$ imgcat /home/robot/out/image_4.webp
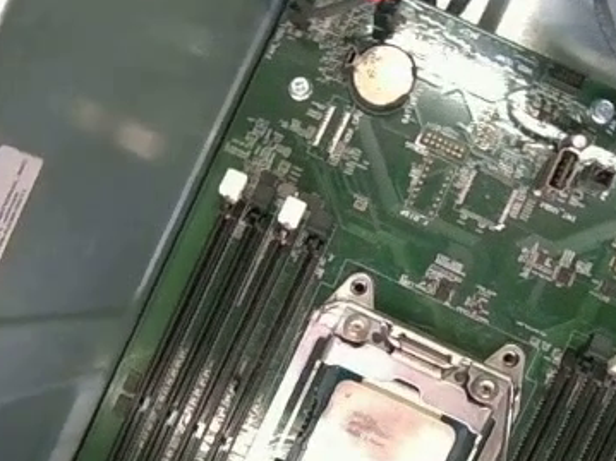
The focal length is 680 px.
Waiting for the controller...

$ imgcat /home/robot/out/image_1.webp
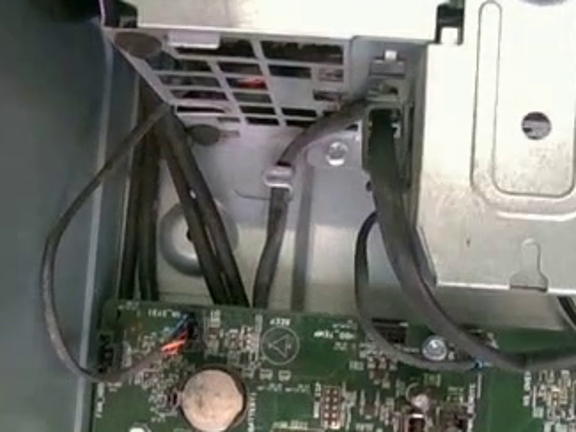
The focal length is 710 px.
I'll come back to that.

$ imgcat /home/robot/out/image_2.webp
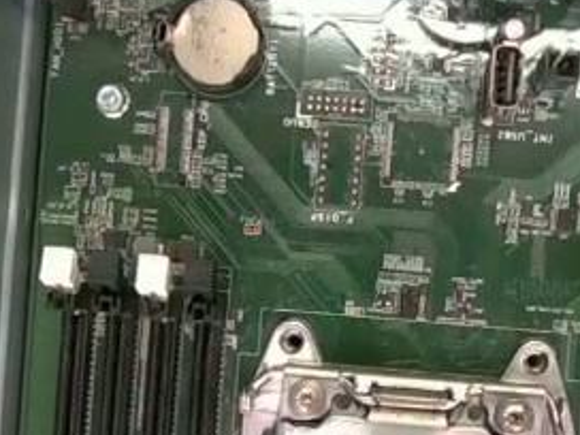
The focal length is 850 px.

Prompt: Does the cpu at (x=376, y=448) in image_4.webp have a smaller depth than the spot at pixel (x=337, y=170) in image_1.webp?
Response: Yep.

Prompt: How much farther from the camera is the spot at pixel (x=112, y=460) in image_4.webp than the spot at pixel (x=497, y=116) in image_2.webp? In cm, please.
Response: 3.0 cm.

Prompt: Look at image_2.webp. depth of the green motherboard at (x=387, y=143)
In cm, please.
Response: 19.7 cm.

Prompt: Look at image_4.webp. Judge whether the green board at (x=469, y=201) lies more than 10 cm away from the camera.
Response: Yep.

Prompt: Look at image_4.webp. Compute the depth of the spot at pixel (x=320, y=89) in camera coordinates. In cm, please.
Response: 23.4 cm.

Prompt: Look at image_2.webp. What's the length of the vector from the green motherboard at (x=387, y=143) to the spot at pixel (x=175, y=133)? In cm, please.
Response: 4.9 cm.

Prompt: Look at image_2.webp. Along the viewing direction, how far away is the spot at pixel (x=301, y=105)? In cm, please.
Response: 20.0 cm.

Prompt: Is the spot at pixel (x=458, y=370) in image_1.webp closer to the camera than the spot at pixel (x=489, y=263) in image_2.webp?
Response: Nope.

